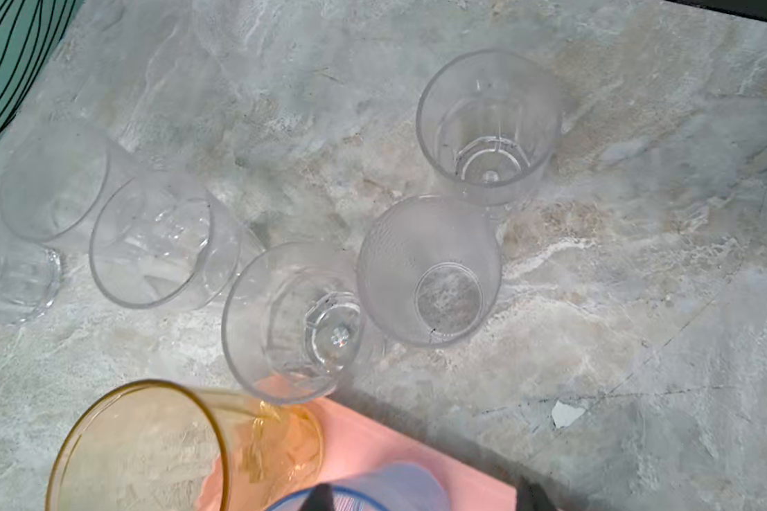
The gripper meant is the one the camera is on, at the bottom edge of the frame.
From the jaws, how far left or right is the white scrap at (563,414)?
right 9.6 centimetres

Say the depth of the white scrap at (563,414).
approx. 30.5 centimetres

